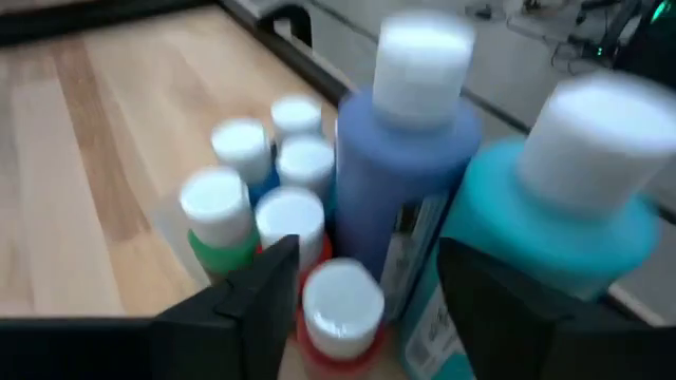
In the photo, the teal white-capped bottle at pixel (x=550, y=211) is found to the right of the gripper.
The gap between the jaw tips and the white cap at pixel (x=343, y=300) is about 0.024 m.
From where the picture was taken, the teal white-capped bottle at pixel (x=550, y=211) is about 0.085 m away.
